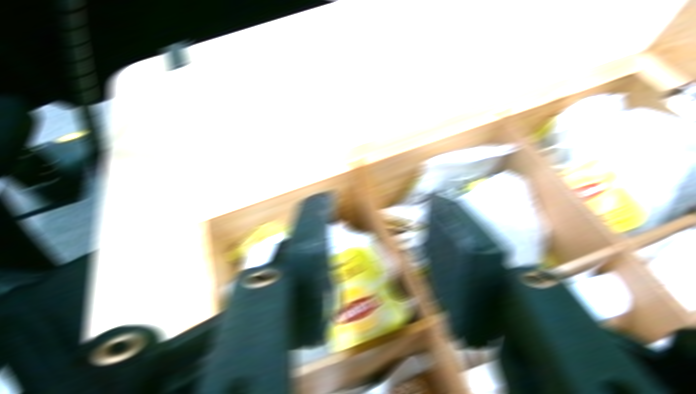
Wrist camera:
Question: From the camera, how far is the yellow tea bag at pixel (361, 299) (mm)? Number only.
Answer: 119

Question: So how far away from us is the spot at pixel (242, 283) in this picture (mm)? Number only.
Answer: 67

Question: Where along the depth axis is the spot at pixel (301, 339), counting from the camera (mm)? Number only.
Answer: 74

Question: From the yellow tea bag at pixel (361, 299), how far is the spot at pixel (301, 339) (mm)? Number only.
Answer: 47

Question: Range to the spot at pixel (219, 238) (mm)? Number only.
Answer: 154

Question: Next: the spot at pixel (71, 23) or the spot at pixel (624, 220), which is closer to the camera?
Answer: spot at pixel (624, 220)

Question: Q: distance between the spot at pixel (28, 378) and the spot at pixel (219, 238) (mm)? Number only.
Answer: 202

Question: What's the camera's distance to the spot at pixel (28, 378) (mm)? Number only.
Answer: 235

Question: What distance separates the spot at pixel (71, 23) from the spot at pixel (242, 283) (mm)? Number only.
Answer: 238

